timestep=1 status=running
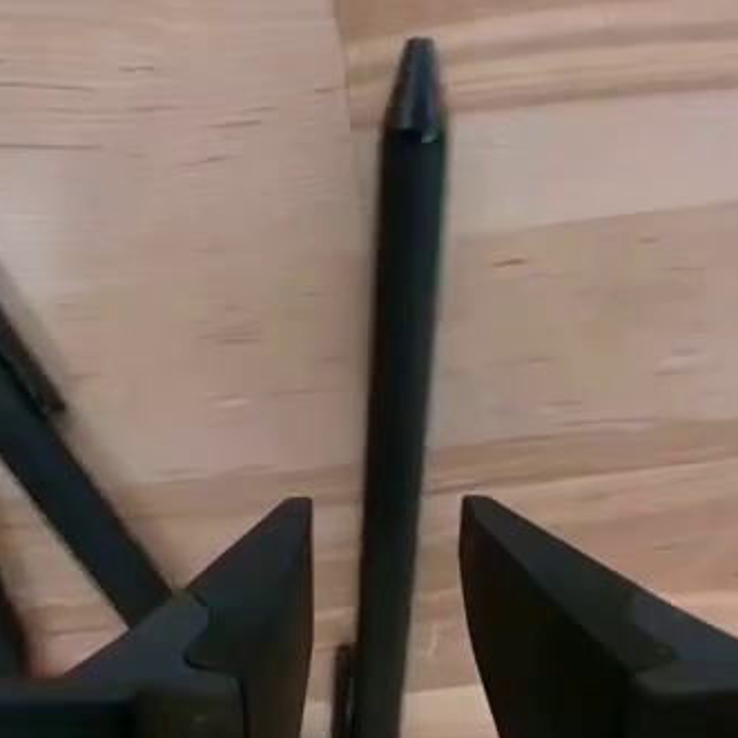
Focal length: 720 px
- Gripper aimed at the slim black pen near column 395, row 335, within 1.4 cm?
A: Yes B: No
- B: No
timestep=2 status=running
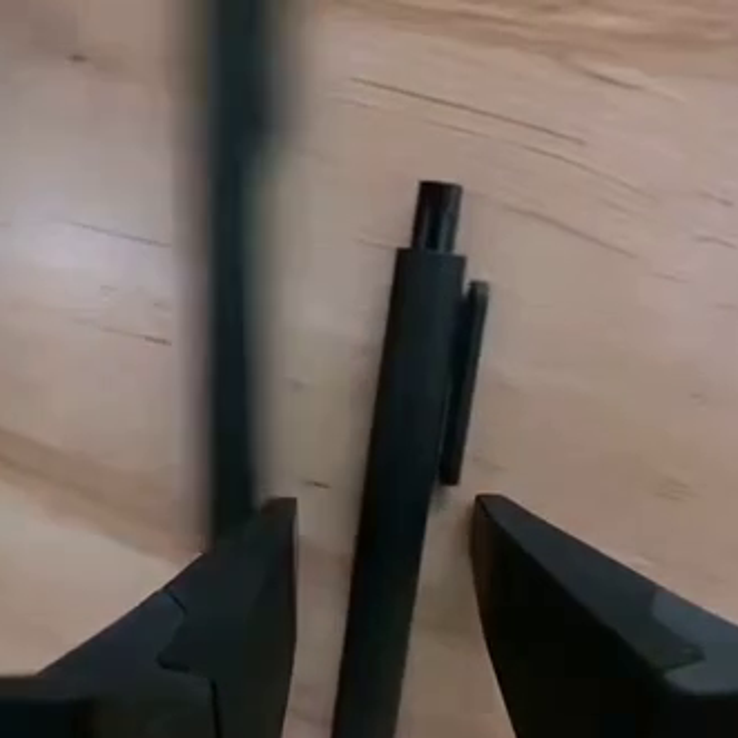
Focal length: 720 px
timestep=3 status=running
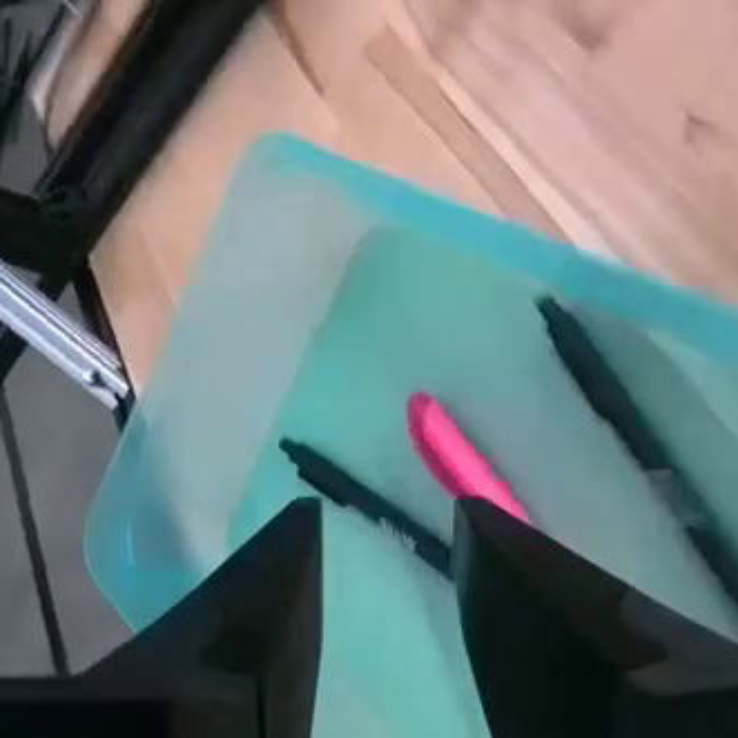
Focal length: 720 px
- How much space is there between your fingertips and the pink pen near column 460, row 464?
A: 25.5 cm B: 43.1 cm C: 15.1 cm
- C: 15.1 cm
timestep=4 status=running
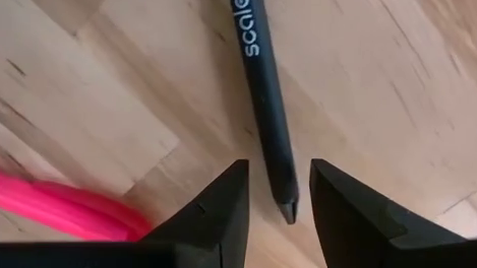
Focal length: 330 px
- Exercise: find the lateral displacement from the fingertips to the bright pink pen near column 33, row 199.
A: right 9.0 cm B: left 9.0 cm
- B: left 9.0 cm
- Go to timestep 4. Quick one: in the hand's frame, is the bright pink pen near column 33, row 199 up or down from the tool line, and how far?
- Down 1.4 cm
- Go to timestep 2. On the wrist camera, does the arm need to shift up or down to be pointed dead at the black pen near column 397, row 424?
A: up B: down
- A: up
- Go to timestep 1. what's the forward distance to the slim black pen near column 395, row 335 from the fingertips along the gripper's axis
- 1.4 cm
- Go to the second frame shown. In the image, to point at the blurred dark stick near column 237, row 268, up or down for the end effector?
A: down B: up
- B: up
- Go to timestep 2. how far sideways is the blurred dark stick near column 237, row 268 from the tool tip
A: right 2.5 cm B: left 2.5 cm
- B: left 2.5 cm
